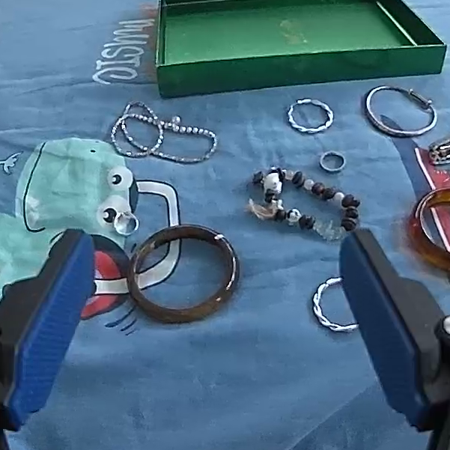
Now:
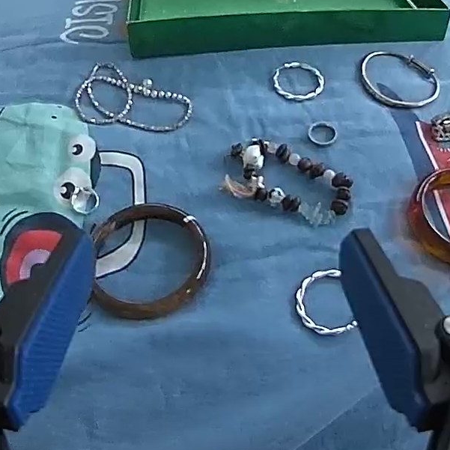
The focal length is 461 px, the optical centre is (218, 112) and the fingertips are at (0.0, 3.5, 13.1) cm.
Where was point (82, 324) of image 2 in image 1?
[129, 329]
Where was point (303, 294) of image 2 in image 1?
[319, 298]
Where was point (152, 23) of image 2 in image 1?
[178, 66]
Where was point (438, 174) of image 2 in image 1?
[435, 193]
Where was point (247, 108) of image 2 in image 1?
[266, 140]
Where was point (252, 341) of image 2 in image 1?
[277, 338]
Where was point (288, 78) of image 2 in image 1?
[301, 113]
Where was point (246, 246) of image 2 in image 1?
[270, 259]
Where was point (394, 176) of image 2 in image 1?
[396, 196]
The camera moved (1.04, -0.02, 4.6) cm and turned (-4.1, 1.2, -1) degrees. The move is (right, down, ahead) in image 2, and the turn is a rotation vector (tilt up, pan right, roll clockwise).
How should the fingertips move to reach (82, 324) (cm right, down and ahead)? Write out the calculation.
Match in image 1: (129, 329)
Lens distortion: too large to triangulate
Depth ~ 22.8 cm
Right of the camera ~ -7.5 cm
Down from the camera ~ 11.7 cm
From the fingertips = (right, down, depth) - fingertips = (-7.5, 11.7, 22.8) - (0.0, 3.5, 13.1) = (-7.5, 8.2, 9.7) cm
Between the fingers? no
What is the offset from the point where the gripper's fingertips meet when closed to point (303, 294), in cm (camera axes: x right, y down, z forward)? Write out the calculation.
Match in image 1: (319, 298)
Lens distortion: too large to triangulate
Depth ~ 23.7 cm
Right of the camera ~ 4.7 cm
Down from the camera ~ 10.0 cm
From the fingertips = (right, down, depth) - fingertips = (4.7, 10.0, 23.7) - (0.0, 3.5, 13.1) = (4.7, 6.5, 10.6) cm
Between the fingers? no
